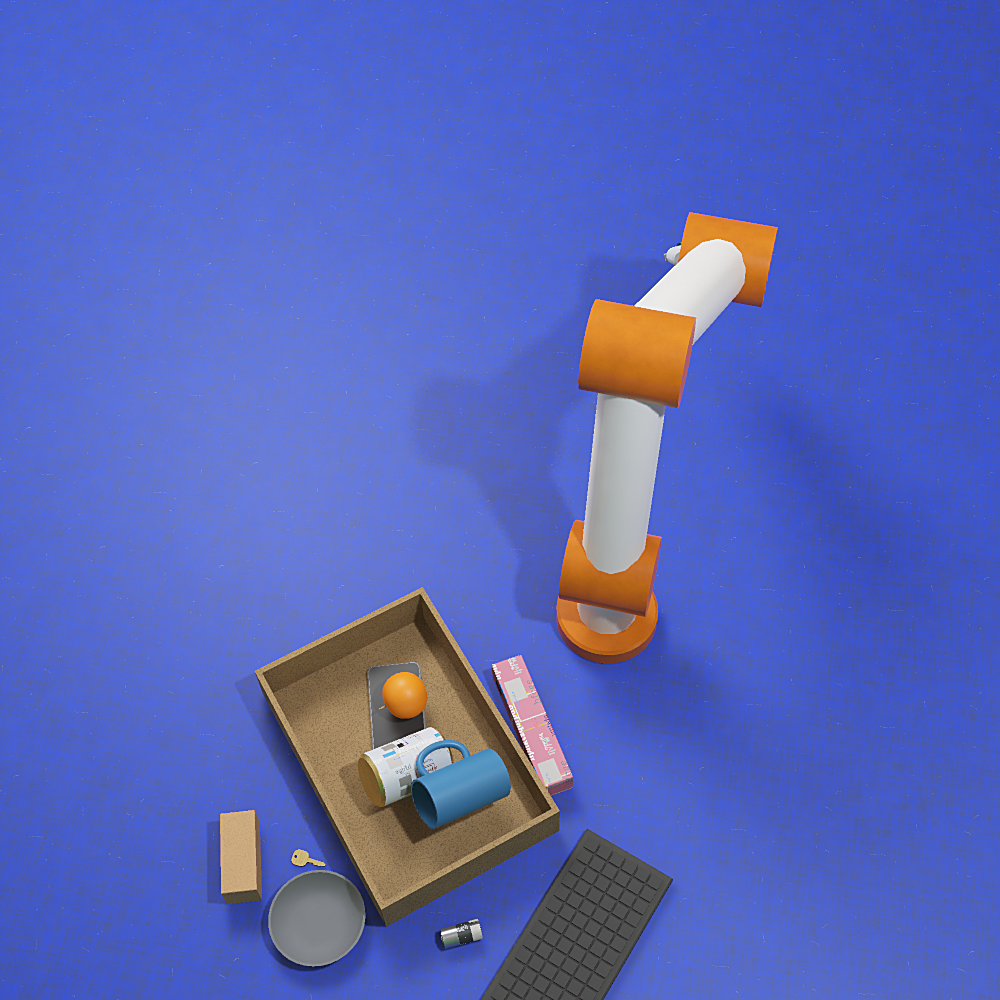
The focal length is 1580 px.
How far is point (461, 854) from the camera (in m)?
2.087
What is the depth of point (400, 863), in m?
2.082
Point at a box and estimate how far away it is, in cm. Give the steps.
Pixel: (532, 724)
Opposite edges: (504, 660), (560, 792)
Span in the image = sqrt((560 - 504)^2 + (792 - 660)^2) = 143 px
Physical span ≈ 20.0 cm
Depth = focal length * physical span / span in the image = 1580 * 20.0 / 143 = 221.0 cm
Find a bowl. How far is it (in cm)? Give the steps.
Pixel: (316, 918)
Opposite edges: (268, 918), (364, 918)
Span in the image = 364 - 268 = 96 px
Physical span ≈ 12.4 cm
Depth = focal length * physical span / span in the image = 1580 * 12.4 / 96 = 204.1 cm
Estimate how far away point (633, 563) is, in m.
2.081
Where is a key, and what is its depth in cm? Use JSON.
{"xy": [304, 859], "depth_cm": 208.7}
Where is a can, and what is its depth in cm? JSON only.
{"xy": [398, 766], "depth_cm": 205.5}
